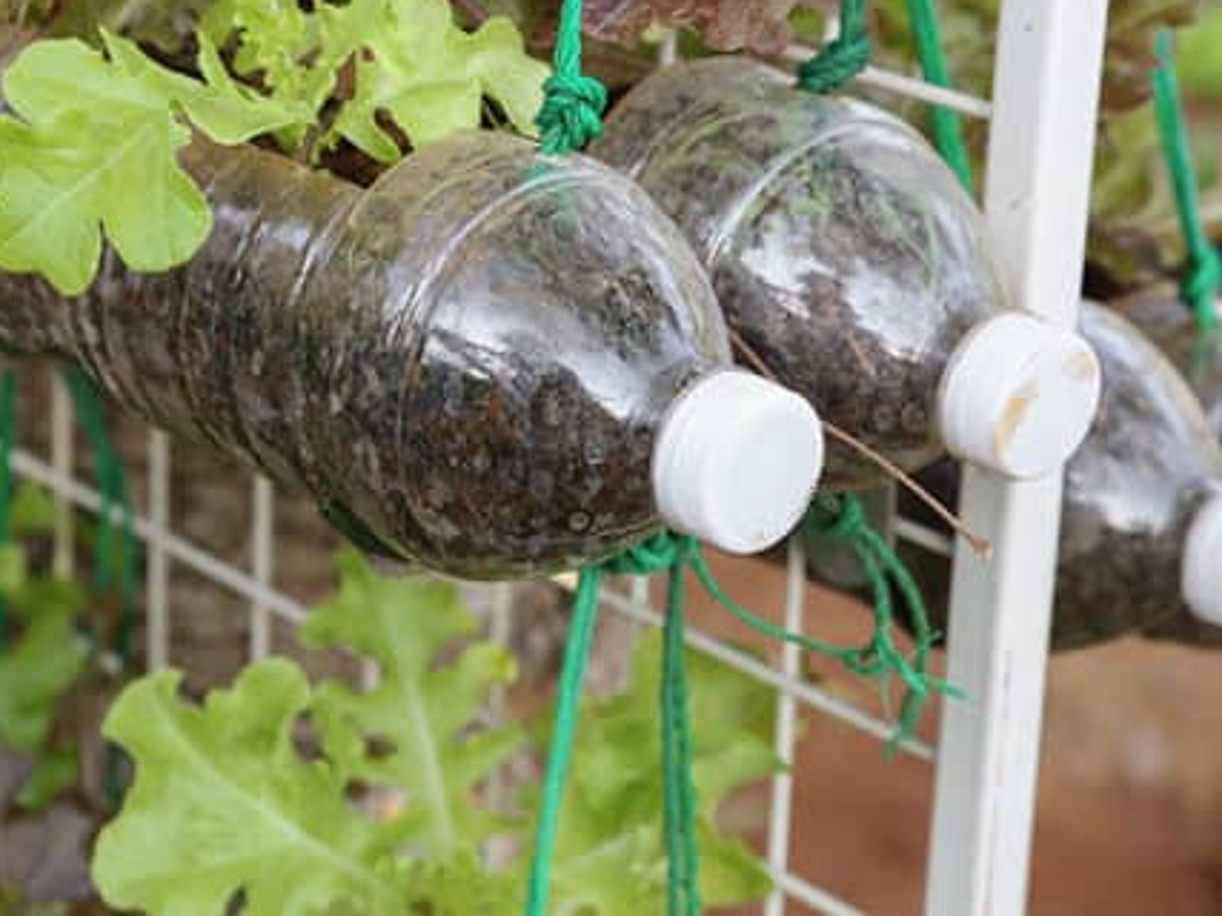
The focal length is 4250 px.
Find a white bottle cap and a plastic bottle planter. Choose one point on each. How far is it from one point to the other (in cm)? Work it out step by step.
White bottle cap: pixel (736, 462), depth ≈ 74.0 cm
Plastic bottle planter: pixel (250, 347), depth ≈ 78.1 cm
Difference across the image ≈ 8.5 cm
Depth difference = 78.1 - 74.0 = 4.1 cm
Total distance = sqrt(difference across the image^2 + depth difference^2) = sqrt(8.5^2 + 4.1^2) = 9.4 cm
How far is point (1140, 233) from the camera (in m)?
0.934
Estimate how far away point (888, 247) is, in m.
0.791
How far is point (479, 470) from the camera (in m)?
0.748
